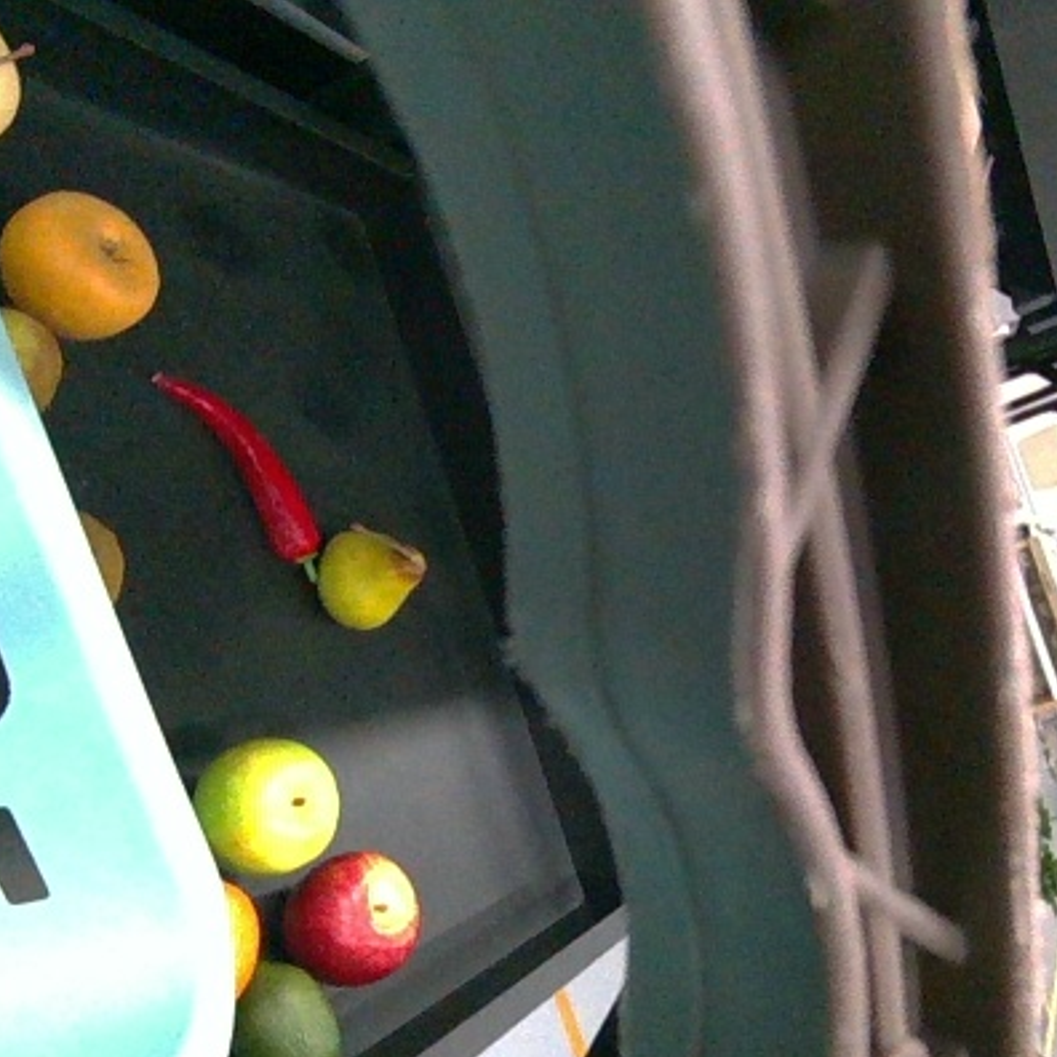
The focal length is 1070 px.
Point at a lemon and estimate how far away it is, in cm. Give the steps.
Position in the image: (367, 572)
Edge pixels: (342, 625), (386, 537)
Size in pixels = √((386 − 342)² + (625 − 537)²) = 98 px
Real size ≈ 6.9 cm
Distance from the camera = focal length × real size / size in pixels = 1070 × 6.9 / 98 = 75.3 cm
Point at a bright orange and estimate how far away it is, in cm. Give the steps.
Position in the image: (76, 262)
Edge pixels: (41, 321), (118, 208)
Size in pixels = √((118 − 41)² + (321 − 208)²) = 137 px
Real size ≈ 7.8 cm
Distance from the camera = focal length × real size / size in pixels = 1070 × 7.8 / 137 = 60.9 cm
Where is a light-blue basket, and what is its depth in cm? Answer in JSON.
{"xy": [94, 986], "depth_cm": 22.4}
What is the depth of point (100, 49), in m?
0.66
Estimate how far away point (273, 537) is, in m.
0.71
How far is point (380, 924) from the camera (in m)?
0.61
